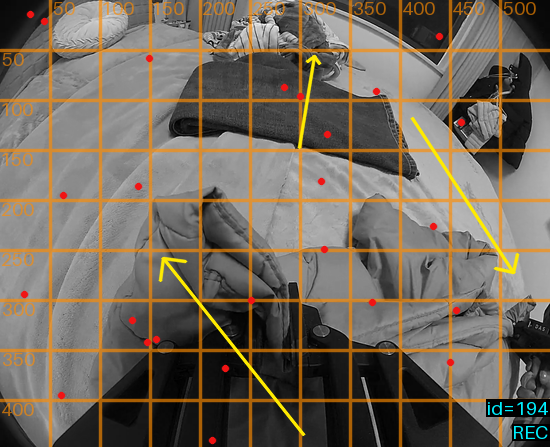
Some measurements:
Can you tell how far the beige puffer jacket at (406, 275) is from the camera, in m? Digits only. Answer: 0.170
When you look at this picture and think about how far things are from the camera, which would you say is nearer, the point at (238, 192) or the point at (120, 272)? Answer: point at (120, 272)
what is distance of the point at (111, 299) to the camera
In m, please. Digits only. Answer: 0.130
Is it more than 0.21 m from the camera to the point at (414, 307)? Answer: No
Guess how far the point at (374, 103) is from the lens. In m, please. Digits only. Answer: 0.367
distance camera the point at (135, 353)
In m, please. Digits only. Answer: 0.080
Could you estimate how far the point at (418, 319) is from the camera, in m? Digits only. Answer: 0.125
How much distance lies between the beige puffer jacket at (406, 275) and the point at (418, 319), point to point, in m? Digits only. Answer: 0.054
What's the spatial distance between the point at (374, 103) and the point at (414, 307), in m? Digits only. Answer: 0.432
